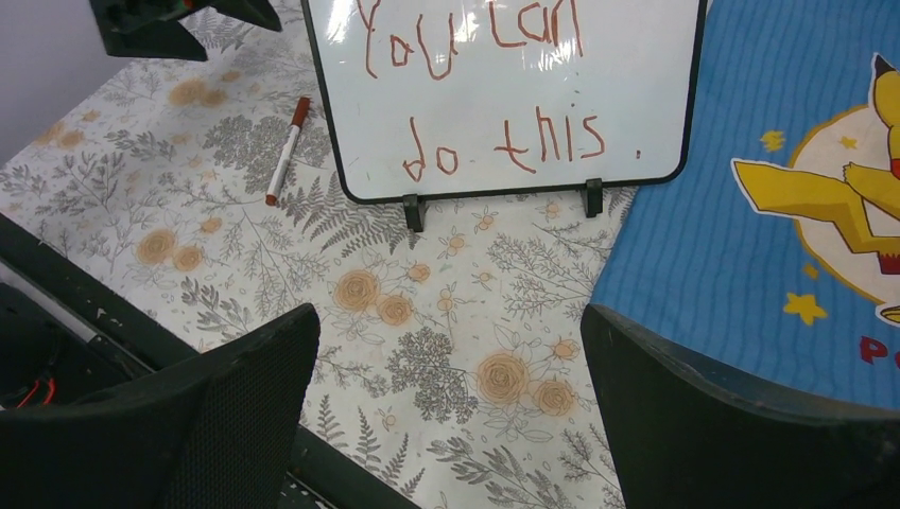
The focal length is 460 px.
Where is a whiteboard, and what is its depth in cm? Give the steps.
Location: (495, 95)
Edge pixels: (324, 101), (692, 101)
Span in pixels = 692 - 324 = 368 px
Physical span ≈ 29.7 cm
Depth = focal length · physical span / span in pixels = 460 · 29.7 / 368 = 37.1 cm
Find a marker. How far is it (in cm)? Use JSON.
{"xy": [301, 110], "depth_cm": 50.8}
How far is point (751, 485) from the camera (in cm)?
6.6
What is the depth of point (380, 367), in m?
0.369
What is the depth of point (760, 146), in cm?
42.4
